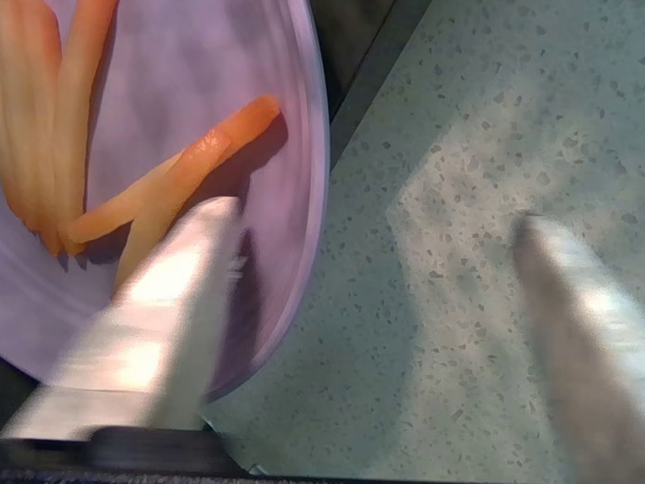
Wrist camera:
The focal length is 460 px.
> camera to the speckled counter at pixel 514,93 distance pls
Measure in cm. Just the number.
16.2
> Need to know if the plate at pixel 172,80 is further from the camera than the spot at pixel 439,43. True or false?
False
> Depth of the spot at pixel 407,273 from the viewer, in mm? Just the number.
203
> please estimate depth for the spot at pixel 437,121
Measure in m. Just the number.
0.175
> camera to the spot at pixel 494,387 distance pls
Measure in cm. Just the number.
20.2
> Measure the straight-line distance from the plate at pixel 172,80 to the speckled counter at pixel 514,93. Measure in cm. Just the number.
11.6
